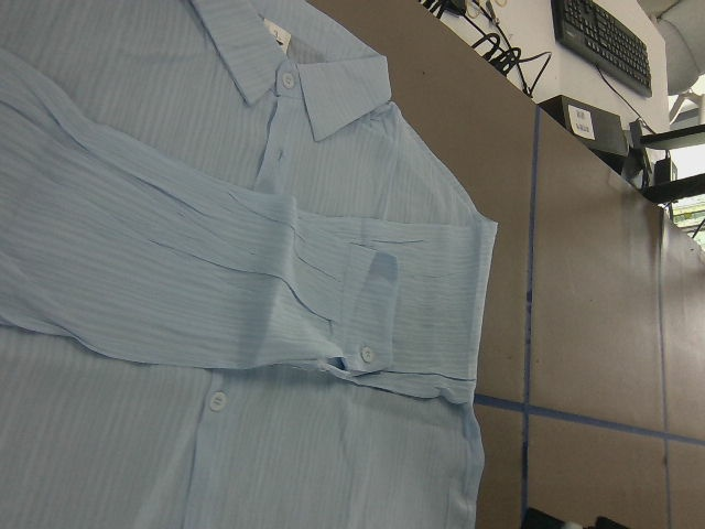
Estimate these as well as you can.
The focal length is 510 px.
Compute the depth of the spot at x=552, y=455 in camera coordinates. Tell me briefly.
Close to 598 millimetres.
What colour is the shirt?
Light blue
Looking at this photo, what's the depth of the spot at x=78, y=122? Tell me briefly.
About 313 millimetres from the camera.
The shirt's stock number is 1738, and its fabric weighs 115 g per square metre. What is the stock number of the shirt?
The shirt's stock number is 1738.
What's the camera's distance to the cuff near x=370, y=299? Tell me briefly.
The depth is 444 millimetres.
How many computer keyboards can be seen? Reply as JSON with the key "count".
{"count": 1}
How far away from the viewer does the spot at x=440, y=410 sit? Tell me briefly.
I'd estimate 479 millimetres.
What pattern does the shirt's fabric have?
The fabric has fine, narrow stripes.
